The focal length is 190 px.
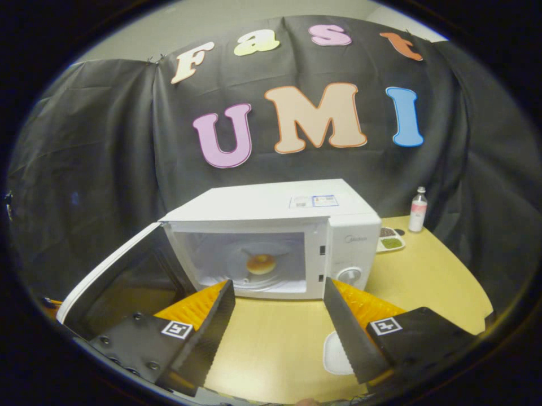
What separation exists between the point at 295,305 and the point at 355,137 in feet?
2.205

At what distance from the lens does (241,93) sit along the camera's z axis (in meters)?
0.630

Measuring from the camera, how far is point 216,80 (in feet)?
2.036

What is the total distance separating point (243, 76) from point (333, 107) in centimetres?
41.4

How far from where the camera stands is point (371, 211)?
26.3 cm

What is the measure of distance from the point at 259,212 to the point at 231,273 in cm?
22.8

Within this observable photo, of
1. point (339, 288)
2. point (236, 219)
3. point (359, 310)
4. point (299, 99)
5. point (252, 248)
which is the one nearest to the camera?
point (359, 310)

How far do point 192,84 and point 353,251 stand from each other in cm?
98.9

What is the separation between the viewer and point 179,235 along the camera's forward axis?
1.142 ft

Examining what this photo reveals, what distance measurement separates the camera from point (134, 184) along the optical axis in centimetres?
71.2

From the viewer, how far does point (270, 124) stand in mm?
659

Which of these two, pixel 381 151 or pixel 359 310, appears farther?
pixel 381 151

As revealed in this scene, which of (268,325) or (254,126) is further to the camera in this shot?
(254,126)

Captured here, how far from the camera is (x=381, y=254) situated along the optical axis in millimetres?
472

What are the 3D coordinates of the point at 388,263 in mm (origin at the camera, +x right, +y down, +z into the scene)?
(343, 201, 422)

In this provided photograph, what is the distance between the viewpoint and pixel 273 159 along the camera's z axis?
0.715 metres

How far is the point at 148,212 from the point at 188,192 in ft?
0.858

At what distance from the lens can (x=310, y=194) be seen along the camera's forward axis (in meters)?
0.379

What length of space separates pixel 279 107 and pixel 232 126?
0.699 ft

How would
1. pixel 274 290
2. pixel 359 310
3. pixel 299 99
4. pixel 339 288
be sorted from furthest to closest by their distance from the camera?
pixel 299 99 > pixel 274 290 > pixel 339 288 > pixel 359 310

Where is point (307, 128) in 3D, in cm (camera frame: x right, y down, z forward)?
(13.8, -32.6, 63.6)

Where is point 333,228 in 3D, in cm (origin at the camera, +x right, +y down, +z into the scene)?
(9.0, 4.1, 24.7)

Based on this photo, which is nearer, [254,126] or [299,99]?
[299,99]
